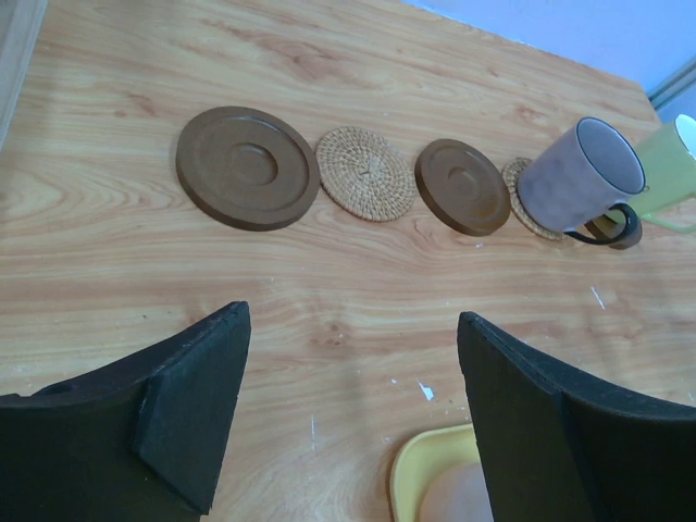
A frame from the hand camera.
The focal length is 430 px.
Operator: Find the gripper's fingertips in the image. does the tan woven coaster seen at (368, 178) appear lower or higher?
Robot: Higher
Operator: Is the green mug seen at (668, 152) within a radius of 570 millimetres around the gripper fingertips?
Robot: Yes
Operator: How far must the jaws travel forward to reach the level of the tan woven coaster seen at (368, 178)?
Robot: 219 millimetres
